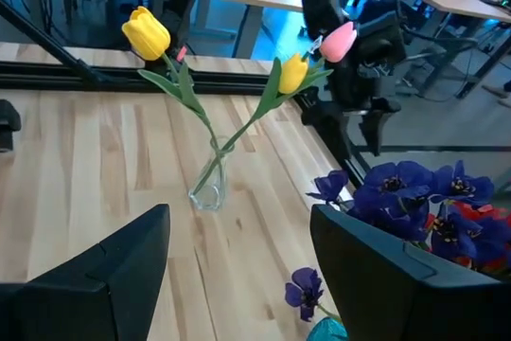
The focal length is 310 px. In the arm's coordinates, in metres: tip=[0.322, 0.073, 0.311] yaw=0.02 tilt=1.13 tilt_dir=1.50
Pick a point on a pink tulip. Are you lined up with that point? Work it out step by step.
Pink tulip: at (340, 40)
Going straight down, the gripper lands: below the image
Error right in the image ≈ 0.146 m
Error up in the image ≈ 0.305 m
Image right, in the arm's axes = (cos(yaw), sin(yaw)) = (cos(0.02), sin(0.02)) = (1.000, 0.020)
Image up, in the arm's axes = (-sin(yaw), cos(yaw)) = (-0.020, 1.000)
Move = error right × image right + error up × image up = 0.146 × (1.000, 0.020) + 0.305 × (-0.020, 1.000) = (0.140, 0.308) m
Target = tip + move = (0.322, 0.073) + (0.140, 0.308) = (0.462, 0.381) m
Length of the move = √(0.140² + 0.308²) = 0.338 m
Lined up (within 0.02 m)? 0.338 ≥ 0.02, so no
